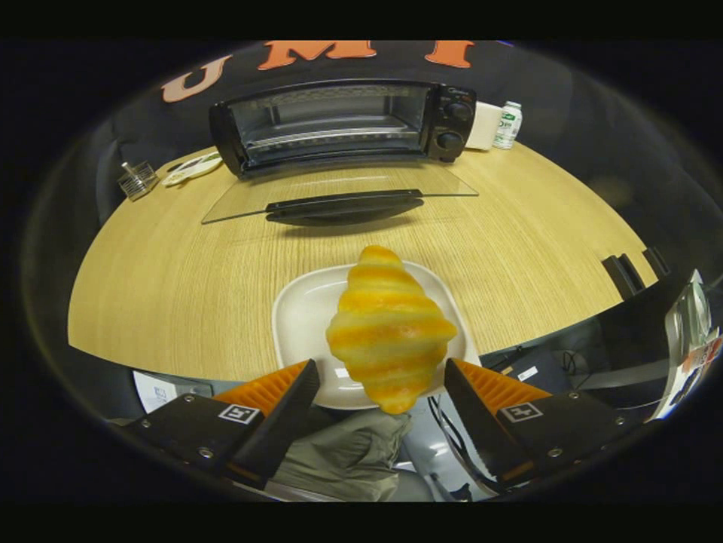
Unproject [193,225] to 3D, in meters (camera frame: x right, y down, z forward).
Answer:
(-0.242, -0.078, 0.289)

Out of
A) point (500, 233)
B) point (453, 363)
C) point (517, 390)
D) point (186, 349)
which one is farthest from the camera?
point (500, 233)

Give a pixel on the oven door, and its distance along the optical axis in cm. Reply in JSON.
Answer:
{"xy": [340, 197], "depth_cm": 21.5}

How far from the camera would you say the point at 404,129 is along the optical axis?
308mm

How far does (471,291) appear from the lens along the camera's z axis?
210 mm

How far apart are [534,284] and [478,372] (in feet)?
0.52

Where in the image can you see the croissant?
(389, 329)

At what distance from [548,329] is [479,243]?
0.13m

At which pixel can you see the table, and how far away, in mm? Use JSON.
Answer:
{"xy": [181, 256], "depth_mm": 253}

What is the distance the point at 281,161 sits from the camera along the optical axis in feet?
1.06

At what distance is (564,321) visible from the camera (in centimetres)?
18.4

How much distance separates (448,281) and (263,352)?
0.584 ft

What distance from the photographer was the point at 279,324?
187mm

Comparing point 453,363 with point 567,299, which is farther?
point 567,299

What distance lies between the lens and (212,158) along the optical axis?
1.590ft

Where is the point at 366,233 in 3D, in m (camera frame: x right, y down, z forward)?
(0.005, -0.046, 0.254)

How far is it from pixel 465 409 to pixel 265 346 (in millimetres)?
159

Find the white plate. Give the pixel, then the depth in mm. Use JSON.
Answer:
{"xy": [301, 317], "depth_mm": 196}

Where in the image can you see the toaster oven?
(345, 127)

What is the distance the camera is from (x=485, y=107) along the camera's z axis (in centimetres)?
32.0

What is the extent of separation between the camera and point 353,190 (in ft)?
0.99

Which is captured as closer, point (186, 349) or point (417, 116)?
point (186, 349)
